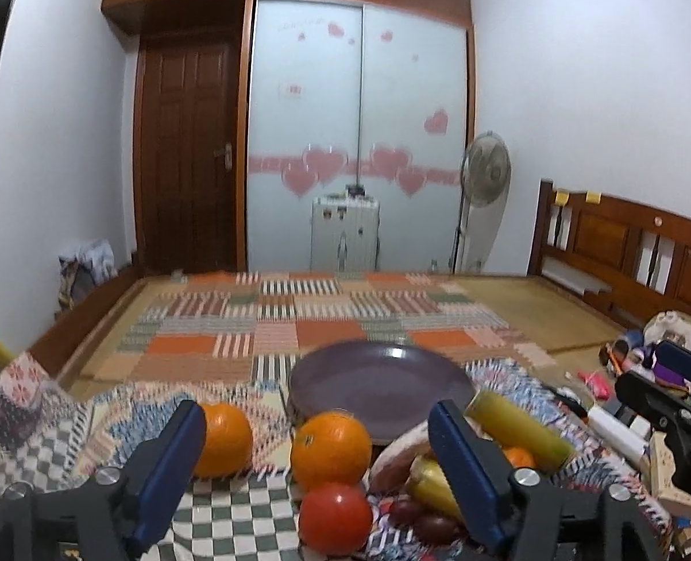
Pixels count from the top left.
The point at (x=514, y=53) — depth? About 167.2 centimetres.
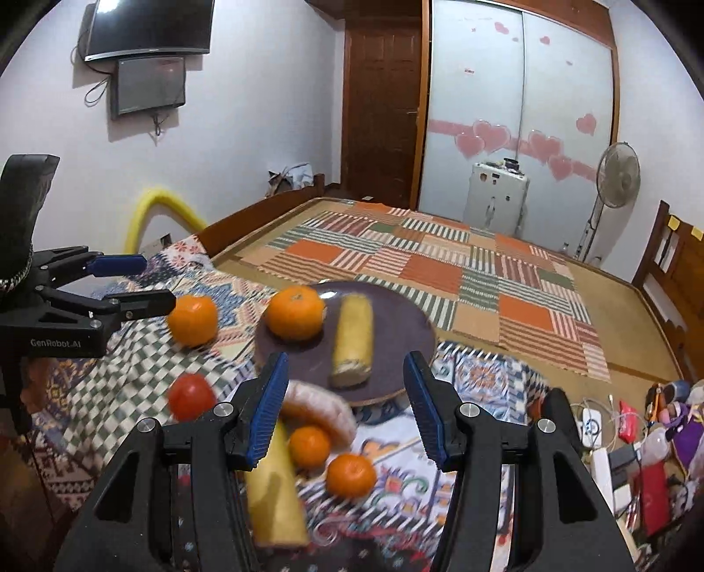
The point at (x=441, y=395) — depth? About 8.7 centimetres.
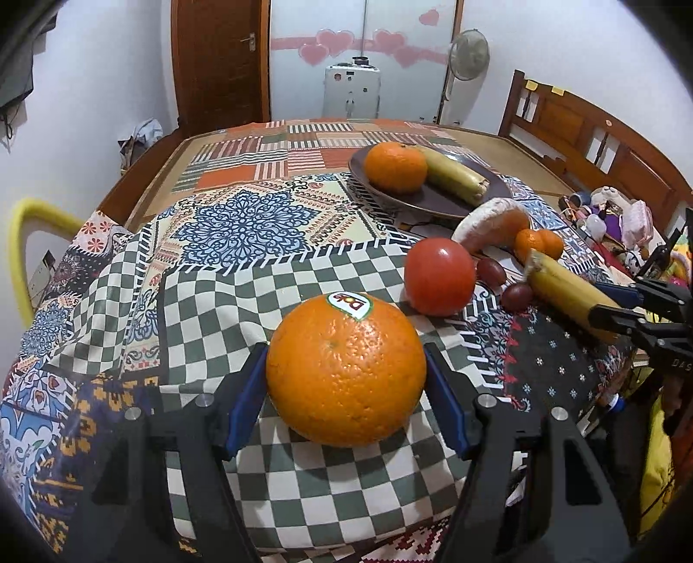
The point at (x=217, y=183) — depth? About 66.8 centimetres.
